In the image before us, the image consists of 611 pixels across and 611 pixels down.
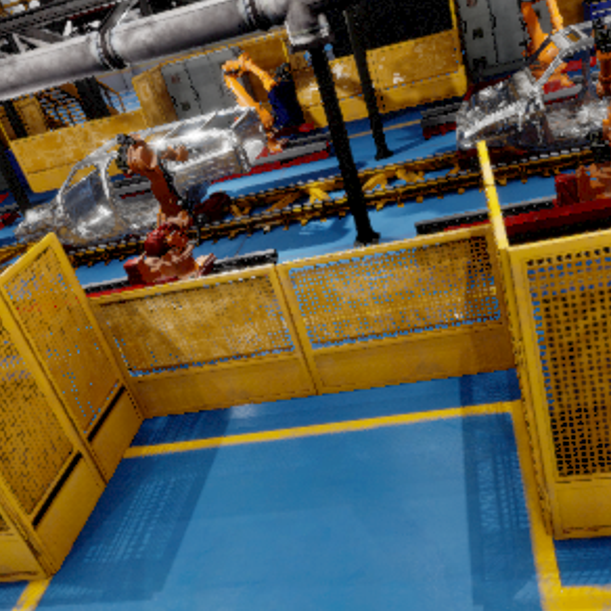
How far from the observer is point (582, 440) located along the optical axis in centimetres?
459

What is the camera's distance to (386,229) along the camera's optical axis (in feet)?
32.8

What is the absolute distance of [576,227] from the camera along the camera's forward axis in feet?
25.5

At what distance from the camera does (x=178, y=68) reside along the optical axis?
17.7 m

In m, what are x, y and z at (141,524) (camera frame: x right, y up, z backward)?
(-1.41, -1.89, -5.98)

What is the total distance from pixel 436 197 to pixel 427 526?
6549 millimetres

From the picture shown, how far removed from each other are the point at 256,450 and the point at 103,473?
150 centimetres

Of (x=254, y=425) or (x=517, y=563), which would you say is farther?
(x=254, y=425)

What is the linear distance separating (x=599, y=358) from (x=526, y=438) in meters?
1.46

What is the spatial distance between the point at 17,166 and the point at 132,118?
4309 mm

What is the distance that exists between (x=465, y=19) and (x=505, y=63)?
4.87 feet

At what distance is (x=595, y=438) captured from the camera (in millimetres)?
4145

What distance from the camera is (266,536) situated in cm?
542

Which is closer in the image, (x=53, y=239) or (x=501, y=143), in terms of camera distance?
(x=53, y=239)

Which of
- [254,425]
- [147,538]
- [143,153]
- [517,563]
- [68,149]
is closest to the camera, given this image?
[517,563]

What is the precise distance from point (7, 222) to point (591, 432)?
602 inches

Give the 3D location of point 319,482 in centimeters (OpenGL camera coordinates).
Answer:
(13, -149, -577)

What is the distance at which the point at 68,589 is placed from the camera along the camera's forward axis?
5576 mm

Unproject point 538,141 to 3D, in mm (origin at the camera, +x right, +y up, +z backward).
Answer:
(3491, 2458, -9713)

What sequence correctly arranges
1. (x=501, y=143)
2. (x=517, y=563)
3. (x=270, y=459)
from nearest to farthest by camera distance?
(x=517, y=563) → (x=270, y=459) → (x=501, y=143)

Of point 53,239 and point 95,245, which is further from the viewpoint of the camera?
point 95,245

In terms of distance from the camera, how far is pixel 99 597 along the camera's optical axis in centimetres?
540

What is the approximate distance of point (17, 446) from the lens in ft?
18.3
